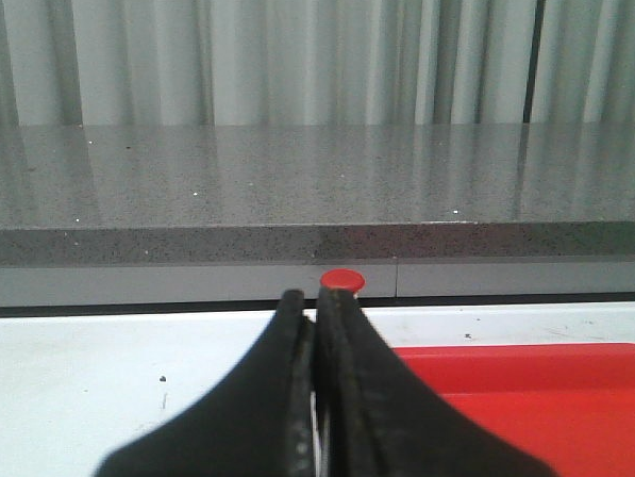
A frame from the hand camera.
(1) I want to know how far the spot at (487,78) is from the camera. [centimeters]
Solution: Close to 100.8 cm.
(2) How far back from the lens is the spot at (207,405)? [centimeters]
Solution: The depth is 7.4 cm.
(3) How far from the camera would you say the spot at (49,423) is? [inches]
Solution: Roughly 15.7 in.
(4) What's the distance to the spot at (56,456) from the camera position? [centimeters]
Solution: Depth: 37.0 cm.
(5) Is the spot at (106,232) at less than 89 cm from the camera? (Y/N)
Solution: Y
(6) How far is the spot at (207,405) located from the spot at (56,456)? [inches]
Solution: I'd say 14.2 in.
